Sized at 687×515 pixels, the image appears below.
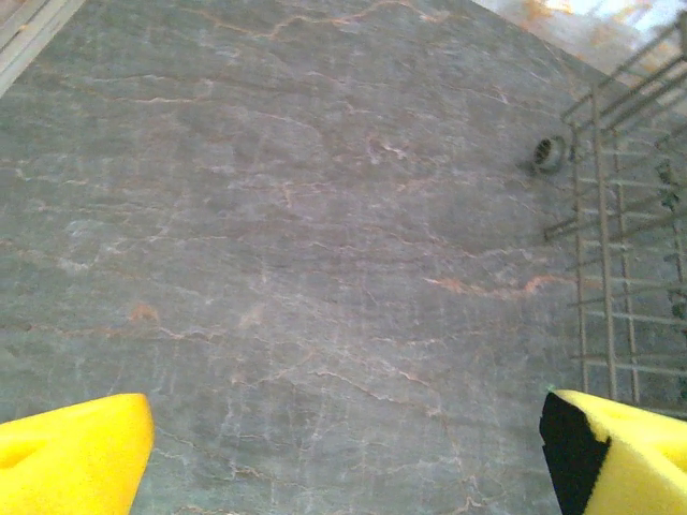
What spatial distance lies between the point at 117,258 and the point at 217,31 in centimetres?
21.9

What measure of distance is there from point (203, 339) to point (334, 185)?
161 mm

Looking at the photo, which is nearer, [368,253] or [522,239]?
[368,253]

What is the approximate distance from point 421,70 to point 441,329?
9.86 inches

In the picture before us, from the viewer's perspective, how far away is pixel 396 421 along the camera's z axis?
1.025 ft

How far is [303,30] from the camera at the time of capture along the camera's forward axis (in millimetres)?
392

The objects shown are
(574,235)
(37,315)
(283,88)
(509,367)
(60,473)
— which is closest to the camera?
(60,473)

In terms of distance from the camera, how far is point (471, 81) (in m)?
0.419

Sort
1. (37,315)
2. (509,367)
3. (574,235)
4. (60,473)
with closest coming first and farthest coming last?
(60,473) → (37,315) → (509,367) → (574,235)

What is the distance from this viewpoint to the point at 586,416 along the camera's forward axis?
0.252 feet

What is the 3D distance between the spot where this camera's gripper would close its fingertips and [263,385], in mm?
220

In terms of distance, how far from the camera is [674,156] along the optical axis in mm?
452

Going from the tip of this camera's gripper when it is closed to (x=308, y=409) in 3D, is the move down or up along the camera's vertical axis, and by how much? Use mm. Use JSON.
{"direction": "down", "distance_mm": 73}

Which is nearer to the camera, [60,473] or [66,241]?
[60,473]

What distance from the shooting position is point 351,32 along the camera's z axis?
403 mm

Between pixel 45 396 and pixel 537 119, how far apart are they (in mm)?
478

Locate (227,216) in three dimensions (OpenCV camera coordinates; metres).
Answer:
(-0.086, -0.033, 0.328)

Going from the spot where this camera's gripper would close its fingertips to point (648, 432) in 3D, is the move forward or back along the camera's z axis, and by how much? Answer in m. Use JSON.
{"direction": "back", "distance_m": 0.023}

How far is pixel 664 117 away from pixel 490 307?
0.327 m

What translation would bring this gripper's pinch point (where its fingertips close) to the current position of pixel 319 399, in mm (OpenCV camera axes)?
(-15, 67, 211)

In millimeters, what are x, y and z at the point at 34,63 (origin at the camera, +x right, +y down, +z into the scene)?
(-238, -153, 328)

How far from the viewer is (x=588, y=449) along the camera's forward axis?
7.6 cm

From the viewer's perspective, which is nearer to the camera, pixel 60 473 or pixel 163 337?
pixel 60 473

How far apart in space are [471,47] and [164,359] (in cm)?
41.1

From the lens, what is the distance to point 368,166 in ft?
1.203

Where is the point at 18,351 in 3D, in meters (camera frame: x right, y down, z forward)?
(-0.209, 0.061, 0.273)

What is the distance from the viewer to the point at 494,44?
0.440 metres
